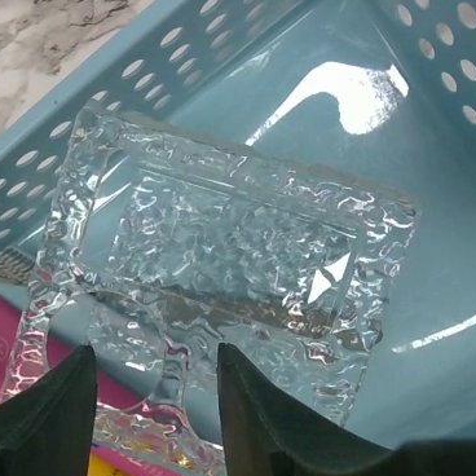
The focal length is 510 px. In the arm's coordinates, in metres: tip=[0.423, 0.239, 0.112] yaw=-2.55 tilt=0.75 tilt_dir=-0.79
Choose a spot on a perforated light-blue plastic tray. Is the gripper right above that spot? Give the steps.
Perforated light-blue plastic tray: pixel (374, 78)
Spot straight below the gripper: (161, 352)
Error right in the image ≈ 0.075 m
Error up in the image ≈ 0.098 m
Image right, in the arm's axes = (cos(yaw), sin(yaw)) = (cos(-2.55), sin(-2.55)) = (-0.830, -0.558)
Image up, in the arm's axes = (-sin(yaw), cos(yaw)) = (0.558, -0.830)
Move = error right * image right + error up * image up = 0.075 * (-0.830, -0.558) + 0.098 * (0.558, -0.830) = (-0.008, -0.123) m
New position = tip + move = (0.423, 0.239) + (-0.008, -0.123) = (0.415, 0.116) m
Length of the move = sqrt((-0.008)^2 + (-0.123)^2) = 0.123 m
Lined up (within 0.02 m)? 0.123 >= 0.02, so no
